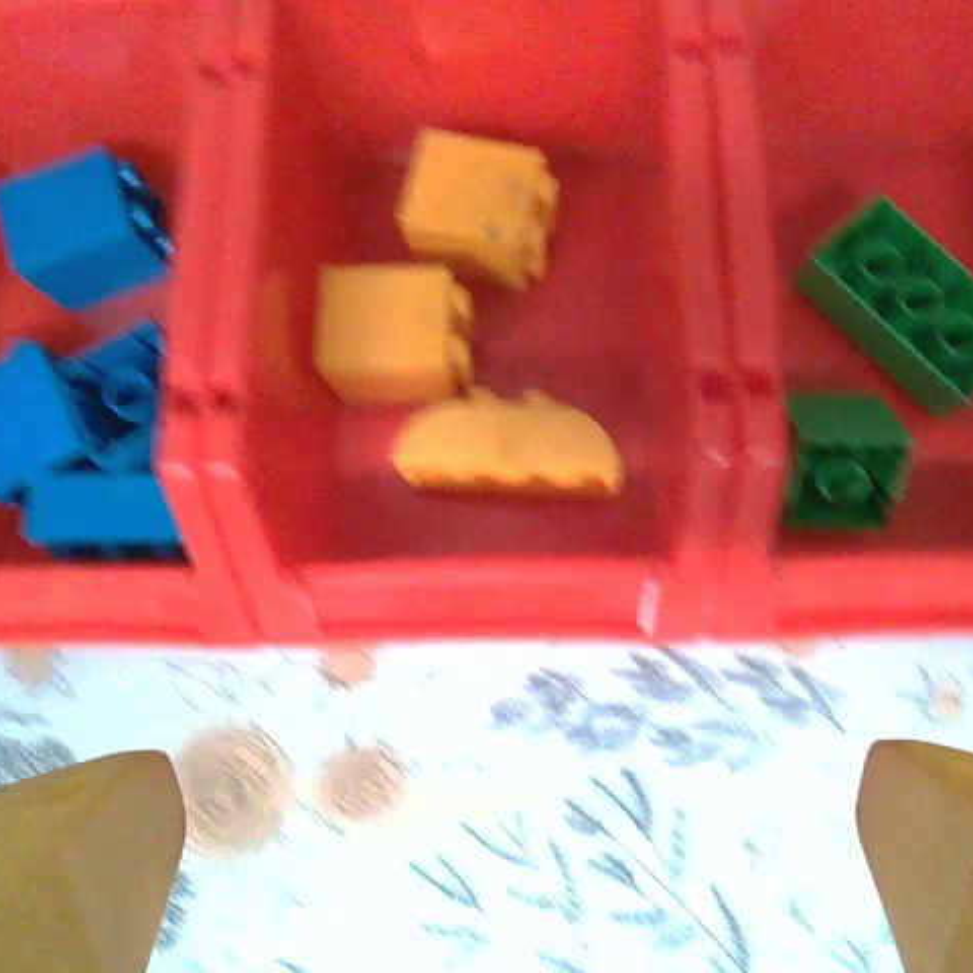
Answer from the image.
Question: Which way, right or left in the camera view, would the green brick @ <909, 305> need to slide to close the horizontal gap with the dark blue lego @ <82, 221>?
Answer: left

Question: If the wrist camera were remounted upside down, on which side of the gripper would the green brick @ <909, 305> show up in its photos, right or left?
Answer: left

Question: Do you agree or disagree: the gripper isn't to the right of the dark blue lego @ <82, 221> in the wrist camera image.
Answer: disagree

